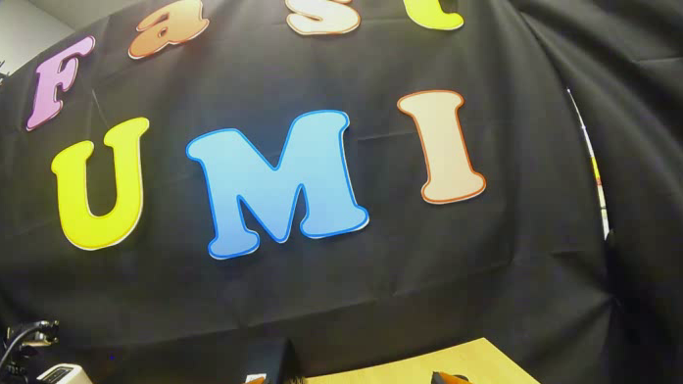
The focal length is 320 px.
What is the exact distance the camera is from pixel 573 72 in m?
0.59

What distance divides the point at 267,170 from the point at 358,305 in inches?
14.28

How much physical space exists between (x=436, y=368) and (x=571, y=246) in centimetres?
46.2

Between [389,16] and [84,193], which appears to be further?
[389,16]

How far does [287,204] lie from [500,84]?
2.037ft

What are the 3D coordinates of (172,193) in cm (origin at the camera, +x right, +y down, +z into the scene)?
(-35.0, -1.1, 59.0)

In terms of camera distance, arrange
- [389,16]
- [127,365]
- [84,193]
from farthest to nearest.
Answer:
[389,16] → [84,193] → [127,365]

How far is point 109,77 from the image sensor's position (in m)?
0.60

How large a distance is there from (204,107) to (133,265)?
0.42 metres

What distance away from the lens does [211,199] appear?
1.963 feet

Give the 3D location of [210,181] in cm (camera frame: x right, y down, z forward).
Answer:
(-26.6, -3.2, 60.2)

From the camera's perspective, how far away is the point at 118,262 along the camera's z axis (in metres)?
0.55

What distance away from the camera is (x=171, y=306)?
558 millimetres

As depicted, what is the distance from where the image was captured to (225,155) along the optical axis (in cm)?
61.3

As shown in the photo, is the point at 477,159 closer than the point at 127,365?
No

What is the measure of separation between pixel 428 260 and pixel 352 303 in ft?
0.63

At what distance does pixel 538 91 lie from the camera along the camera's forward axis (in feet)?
2.18

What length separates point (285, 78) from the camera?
65.2 cm

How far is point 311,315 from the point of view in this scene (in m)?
0.59

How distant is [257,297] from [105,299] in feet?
1.25

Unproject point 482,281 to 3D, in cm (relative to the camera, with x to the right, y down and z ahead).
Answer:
(32.3, 21.9, 63.2)

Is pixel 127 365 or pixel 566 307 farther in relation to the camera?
pixel 566 307

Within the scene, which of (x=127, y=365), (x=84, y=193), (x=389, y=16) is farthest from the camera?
(x=389, y=16)
